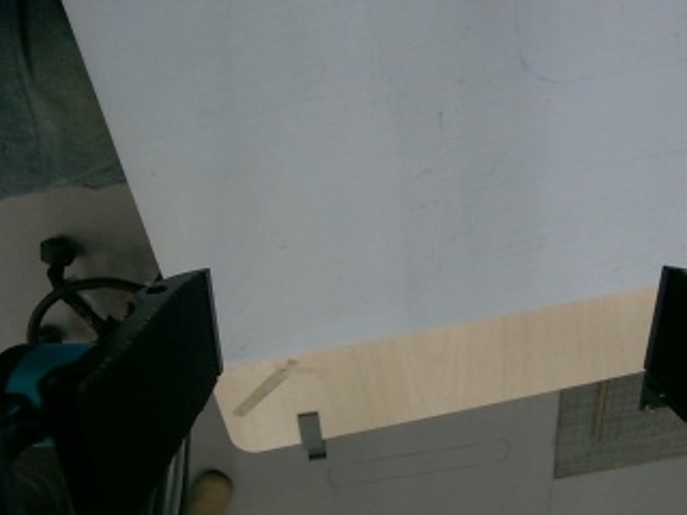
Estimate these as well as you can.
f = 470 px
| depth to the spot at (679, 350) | 8.4cm |
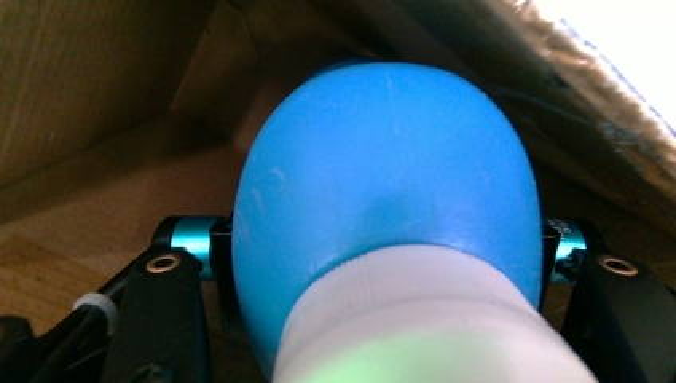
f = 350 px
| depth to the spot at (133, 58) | 12.2cm |
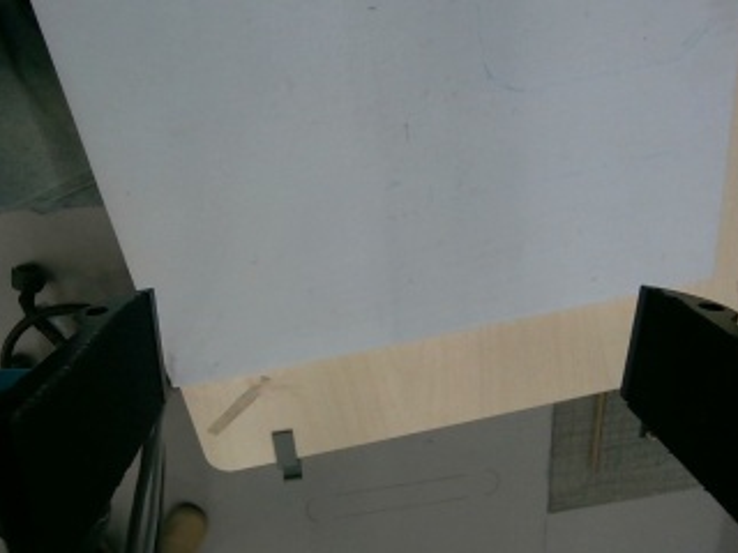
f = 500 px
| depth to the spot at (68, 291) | 106.5cm |
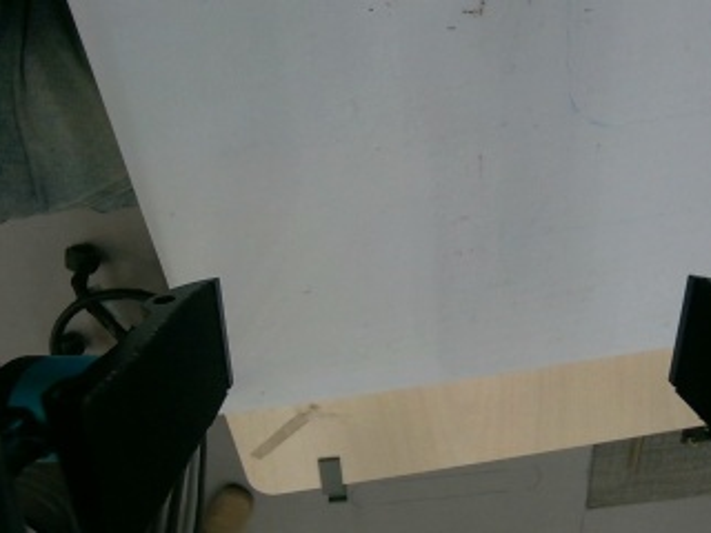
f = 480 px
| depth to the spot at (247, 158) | 33.1cm |
